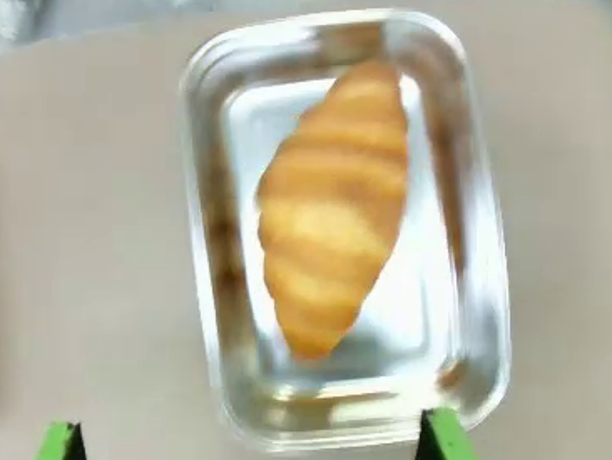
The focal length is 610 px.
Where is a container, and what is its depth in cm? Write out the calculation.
Position in the image: (470, 337)
Opposite edges: (190, 246), (501, 212)
Span in pixels = √((501 − 190)² + (246 − 212)²) = 313 px
True span ≈ 13.1 cm
Depth = focal length × true span / span in pixels = 610 × 13.1 / 313 = 25.5 cm
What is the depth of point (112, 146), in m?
0.312
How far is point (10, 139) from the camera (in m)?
0.320
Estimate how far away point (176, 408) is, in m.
0.313
